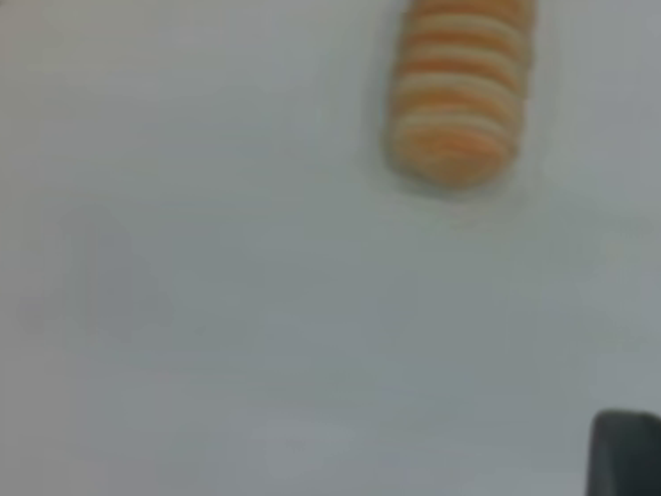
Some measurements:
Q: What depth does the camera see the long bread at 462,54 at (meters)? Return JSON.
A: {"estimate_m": 0.487}
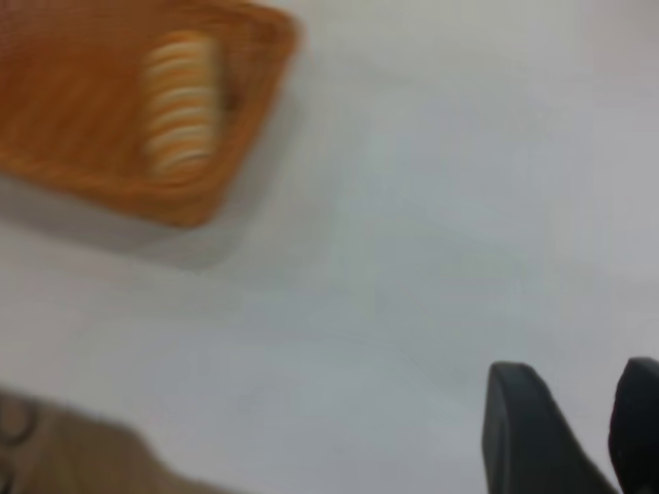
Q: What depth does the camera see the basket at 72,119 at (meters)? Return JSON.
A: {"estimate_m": 0.544}
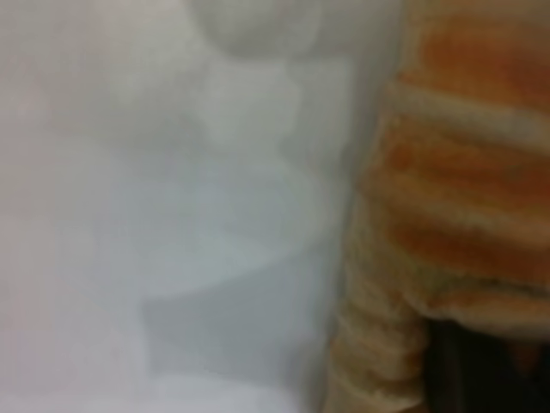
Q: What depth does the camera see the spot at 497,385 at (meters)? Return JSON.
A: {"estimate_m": 0.089}
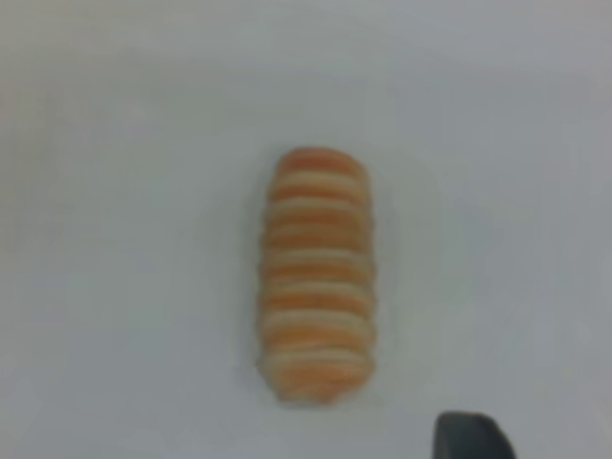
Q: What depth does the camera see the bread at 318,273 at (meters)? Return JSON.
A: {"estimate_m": 0.463}
